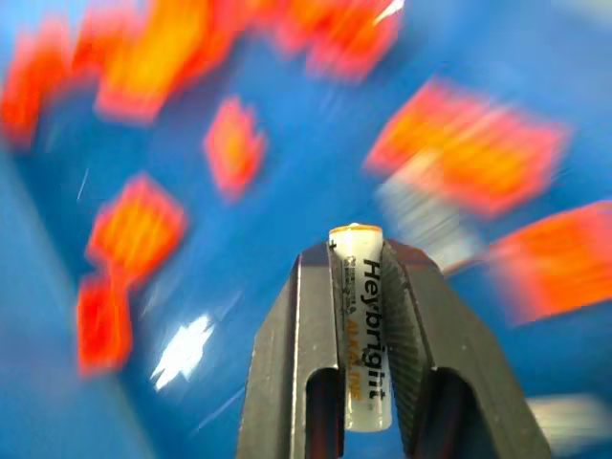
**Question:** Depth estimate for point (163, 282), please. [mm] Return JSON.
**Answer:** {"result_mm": 176}

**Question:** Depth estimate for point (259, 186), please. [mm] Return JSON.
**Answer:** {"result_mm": 177}

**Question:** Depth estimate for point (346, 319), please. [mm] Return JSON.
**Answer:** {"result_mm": 91}

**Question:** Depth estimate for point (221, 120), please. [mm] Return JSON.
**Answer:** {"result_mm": 190}

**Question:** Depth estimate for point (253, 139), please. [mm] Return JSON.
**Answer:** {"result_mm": 183}

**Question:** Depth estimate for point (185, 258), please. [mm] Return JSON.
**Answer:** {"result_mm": 177}

